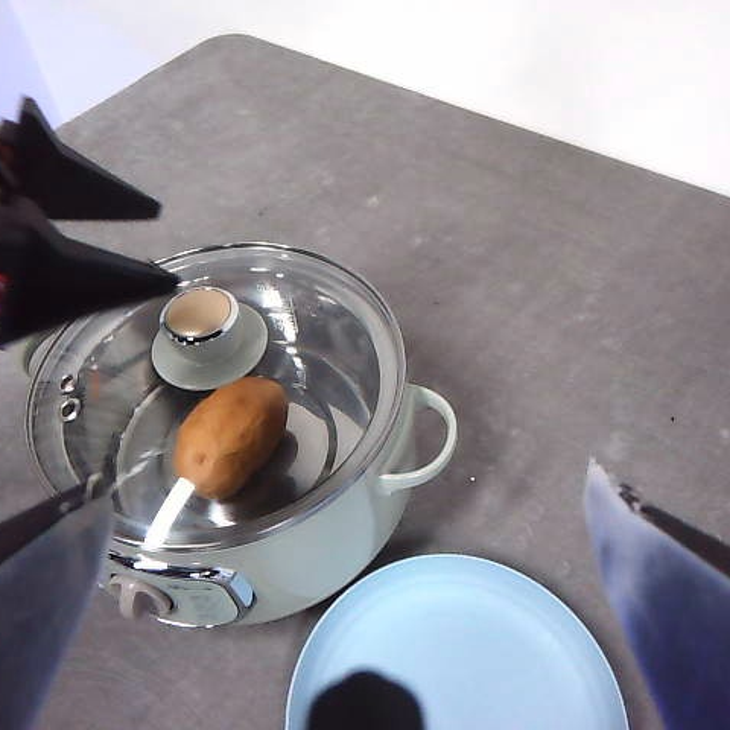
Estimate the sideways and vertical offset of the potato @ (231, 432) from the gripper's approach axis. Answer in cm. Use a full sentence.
The sideways and vertical offset from the gripper's axis to the potato @ (231, 432) is 8.0 centimetres left and 13.4 centimetres down.
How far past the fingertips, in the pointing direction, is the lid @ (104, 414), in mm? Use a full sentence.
In the gripper's forward direction, the gap from the tips to the lid @ (104, 414) measures 322 millimetres.
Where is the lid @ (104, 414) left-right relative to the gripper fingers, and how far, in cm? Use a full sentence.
The lateral shift required before the jaws line up with the lid @ (104, 414) is 17.5 centimetres left.
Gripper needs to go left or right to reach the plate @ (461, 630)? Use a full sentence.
In this image, the plate @ (461, 630) sits on the gripper's right.
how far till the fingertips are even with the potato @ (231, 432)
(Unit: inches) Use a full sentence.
Along where the gripper points, the separation between its tips and the potato @ (231, 432) is 11.4 inches.
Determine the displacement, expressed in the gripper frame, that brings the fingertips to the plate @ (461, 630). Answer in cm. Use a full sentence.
In the end effector's own frame, reaching the plate @ (461, 630) takes a move of 7.2 centimetres right, 25.7 centimetres down and 24.5 centimetres forward.
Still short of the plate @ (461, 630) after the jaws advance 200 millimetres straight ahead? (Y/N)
Y
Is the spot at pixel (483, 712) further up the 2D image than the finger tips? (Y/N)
N.
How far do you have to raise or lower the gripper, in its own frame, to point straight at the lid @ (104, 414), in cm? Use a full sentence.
The gripper's vertical error to the lid @ (104, 414), expressed in its own frame, is 13.6 centimetres down.
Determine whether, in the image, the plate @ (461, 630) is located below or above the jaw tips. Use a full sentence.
In the image, the plate @ (461, 630) is below the jaw tips.
